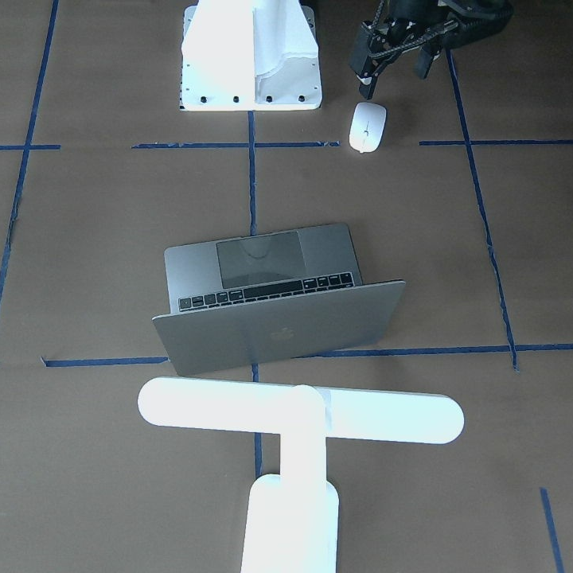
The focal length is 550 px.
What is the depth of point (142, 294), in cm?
87.3
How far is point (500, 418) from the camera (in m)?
0.815
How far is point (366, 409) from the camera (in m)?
0.464
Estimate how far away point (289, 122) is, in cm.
102.1
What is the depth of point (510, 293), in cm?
89.4
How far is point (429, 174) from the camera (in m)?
0.990
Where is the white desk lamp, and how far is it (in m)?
(291, 514), 0.423 m
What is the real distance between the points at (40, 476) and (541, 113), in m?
1.067
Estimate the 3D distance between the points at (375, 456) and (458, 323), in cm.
25.4
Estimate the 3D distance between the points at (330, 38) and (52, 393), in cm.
84.5
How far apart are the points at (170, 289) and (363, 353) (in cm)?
31.9
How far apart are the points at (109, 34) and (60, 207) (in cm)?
40.5
